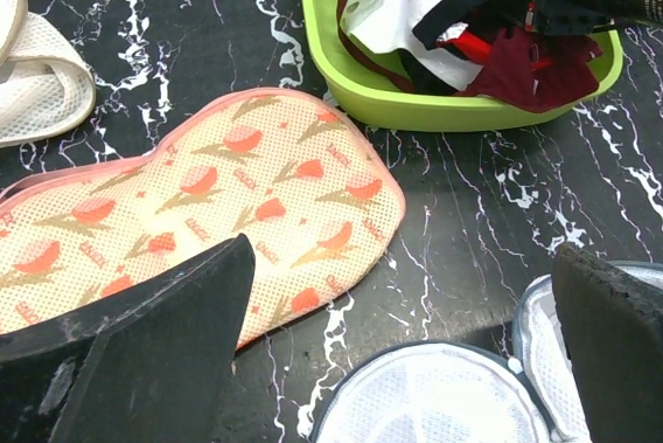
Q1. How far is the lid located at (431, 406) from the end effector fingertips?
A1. Approximately 20.0 cm

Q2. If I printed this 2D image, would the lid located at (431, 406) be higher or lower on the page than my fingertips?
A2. Lower

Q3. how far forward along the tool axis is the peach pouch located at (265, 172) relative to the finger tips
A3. Approximately 18.1 cm

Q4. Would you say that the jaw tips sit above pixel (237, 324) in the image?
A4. Yes

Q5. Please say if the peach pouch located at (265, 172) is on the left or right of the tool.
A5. Left

